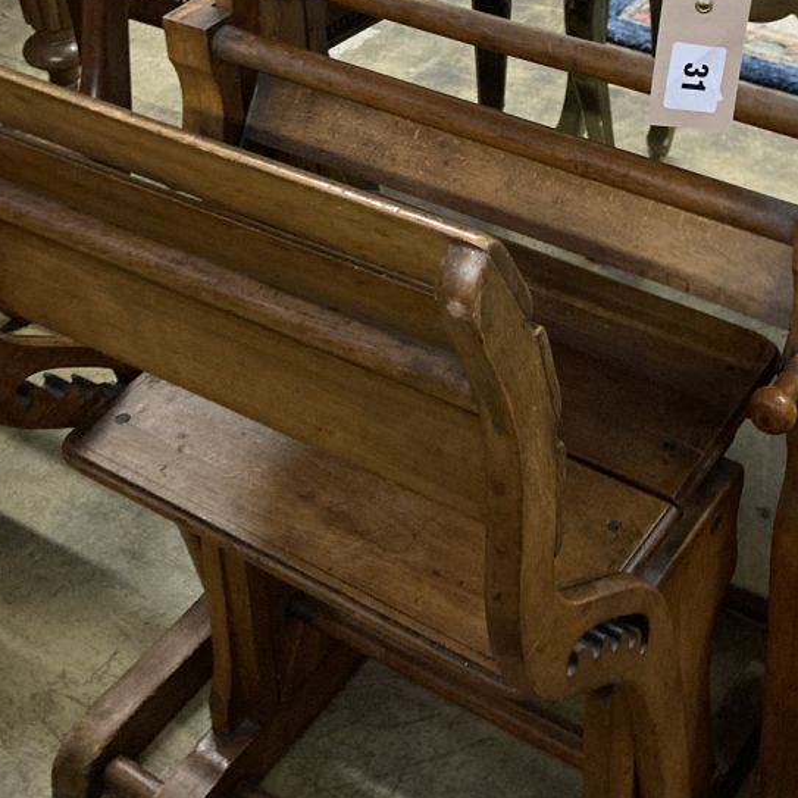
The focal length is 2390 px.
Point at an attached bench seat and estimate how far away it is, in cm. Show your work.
Location: (418, 538)
Endpoints: (71, 462), (741, 415)
Size in the image = sqrt((741 - 71)^2 + (462 - 415)^2) = 672 px
Real size: about 38.6 cm
Distance = focal length * real size / size in the image = 2390 * 38.6 / 672 = 137.3 cm
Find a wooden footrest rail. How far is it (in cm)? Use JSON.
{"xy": [544, 46], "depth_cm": 147.0}
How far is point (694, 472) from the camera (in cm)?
135.7
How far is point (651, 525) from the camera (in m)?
1.334
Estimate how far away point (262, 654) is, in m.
1.578
